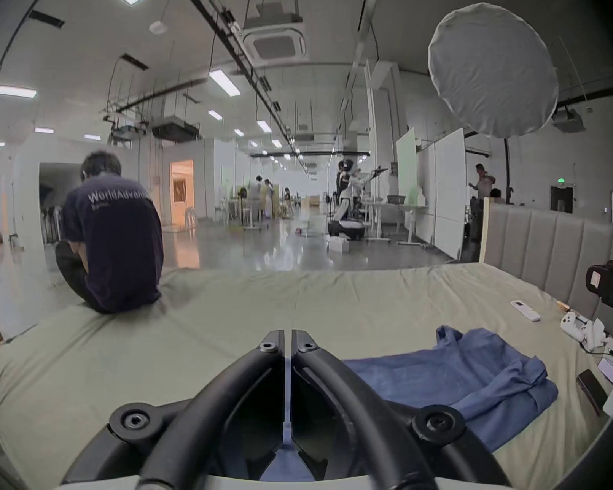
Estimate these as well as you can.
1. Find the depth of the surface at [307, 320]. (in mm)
About 623 mm
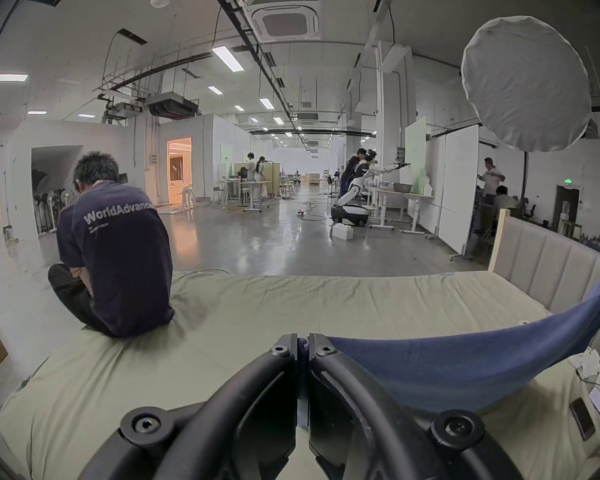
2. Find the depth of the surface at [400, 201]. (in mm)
About 5113 mm
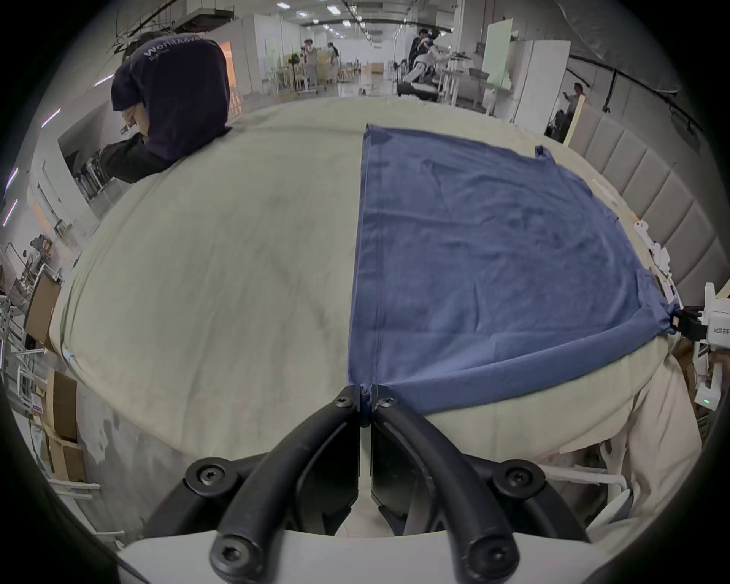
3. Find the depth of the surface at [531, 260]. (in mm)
About 188 mm
